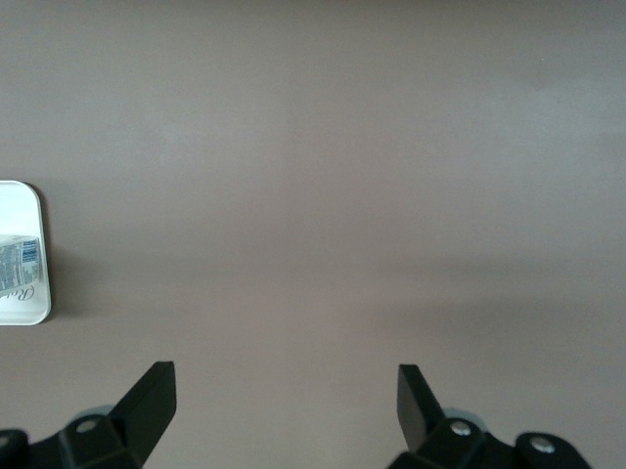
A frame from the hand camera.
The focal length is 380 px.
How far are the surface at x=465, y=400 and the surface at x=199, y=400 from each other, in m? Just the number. 0.414
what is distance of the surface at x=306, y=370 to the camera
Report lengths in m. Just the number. 0.581
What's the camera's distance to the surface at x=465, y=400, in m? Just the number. 0.578
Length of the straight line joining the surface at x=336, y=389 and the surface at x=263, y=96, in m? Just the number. 0.449
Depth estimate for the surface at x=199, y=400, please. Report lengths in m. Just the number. 0.593
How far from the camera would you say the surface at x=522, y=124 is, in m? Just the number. 0.524
